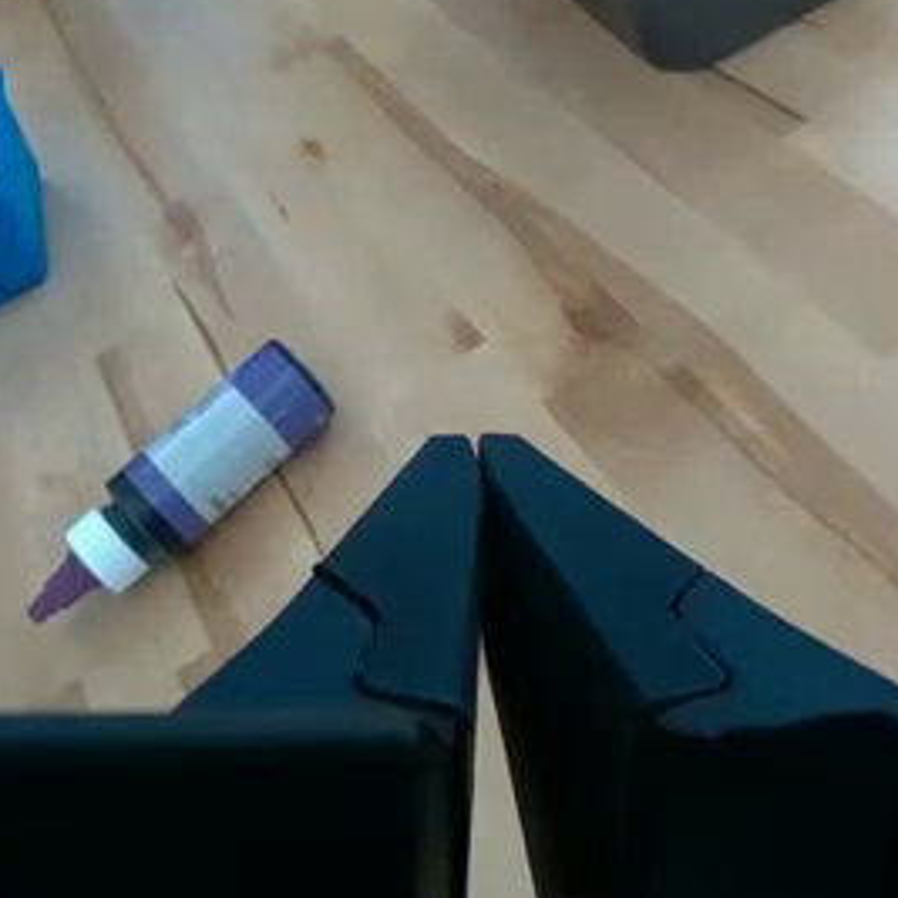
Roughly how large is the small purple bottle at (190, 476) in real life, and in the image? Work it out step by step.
True size ≈ 12.1 cm
Edges: (33, 618), (308, 371)
Apparent size = √((308 - 33)² + (618 - 371)²) = 370 px
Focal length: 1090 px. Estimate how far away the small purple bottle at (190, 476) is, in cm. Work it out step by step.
Depth = focal length · true size / apparent size = 1090 · 12.1 / 370 = 35.6 cm
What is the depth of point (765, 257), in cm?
36.8
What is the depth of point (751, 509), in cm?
31.2
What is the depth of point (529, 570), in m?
0.080
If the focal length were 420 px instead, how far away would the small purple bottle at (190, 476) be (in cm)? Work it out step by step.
Depth = focal length · true size / apparent size = 420 · 12.1 / 370 = 13.7 cm
